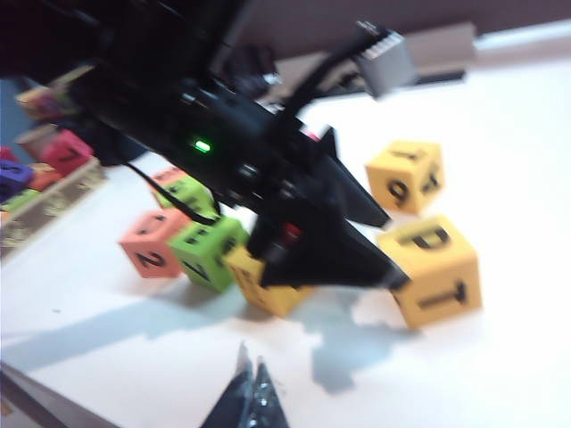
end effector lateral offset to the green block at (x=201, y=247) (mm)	left by 72
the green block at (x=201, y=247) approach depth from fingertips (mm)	217
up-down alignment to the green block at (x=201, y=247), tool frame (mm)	down by 125
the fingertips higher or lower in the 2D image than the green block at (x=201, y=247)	lower
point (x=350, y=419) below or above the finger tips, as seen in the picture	below
